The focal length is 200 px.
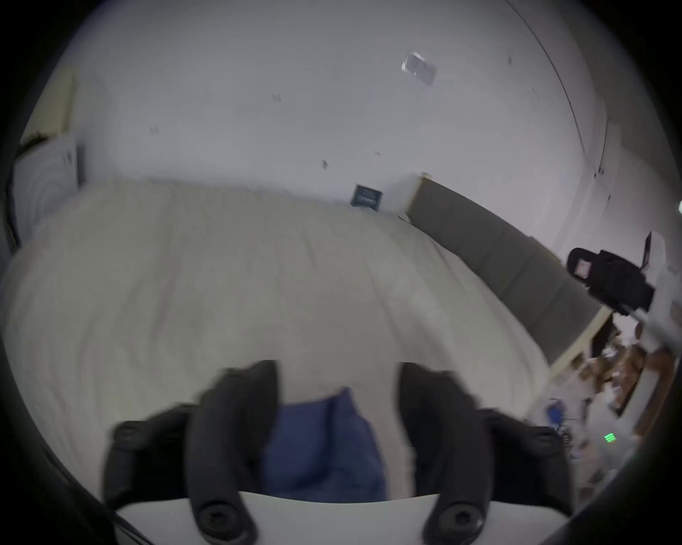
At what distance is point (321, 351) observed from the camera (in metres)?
0.322

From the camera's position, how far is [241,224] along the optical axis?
0.553 meters

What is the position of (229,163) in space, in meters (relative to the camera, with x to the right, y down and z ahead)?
(-0.573, -0.568, 0.837)

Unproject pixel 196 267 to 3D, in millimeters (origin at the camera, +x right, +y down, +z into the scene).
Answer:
(-306, -13, 356)

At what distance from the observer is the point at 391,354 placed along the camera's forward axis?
360 millimetres

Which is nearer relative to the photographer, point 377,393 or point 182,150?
point 377,393

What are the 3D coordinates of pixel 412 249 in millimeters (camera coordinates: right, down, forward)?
(293, -99, 797)

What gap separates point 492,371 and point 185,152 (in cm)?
150.0

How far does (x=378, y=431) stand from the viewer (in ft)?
0.763

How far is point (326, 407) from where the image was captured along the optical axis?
0.797 ft

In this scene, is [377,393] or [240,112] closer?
[377,393]

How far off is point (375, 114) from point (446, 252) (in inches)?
32.51

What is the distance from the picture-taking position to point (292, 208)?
30.84 inches

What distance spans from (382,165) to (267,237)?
0.889m

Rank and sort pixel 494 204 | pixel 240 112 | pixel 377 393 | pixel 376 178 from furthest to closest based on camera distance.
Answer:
pixel 494 204 > pixel 376 178 > pixel 240 112 > pixel 377 393

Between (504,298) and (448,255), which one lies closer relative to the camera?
(504,298)

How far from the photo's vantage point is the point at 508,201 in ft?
5.013

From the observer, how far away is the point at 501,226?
2.111 ft

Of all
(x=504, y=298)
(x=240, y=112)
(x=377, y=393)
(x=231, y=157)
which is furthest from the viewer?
(x=231, y=157)

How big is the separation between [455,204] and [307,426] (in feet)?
3.450

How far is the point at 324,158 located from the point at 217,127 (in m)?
0.593

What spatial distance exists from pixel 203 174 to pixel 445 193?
50.71 inches

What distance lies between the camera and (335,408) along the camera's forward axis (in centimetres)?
24.4
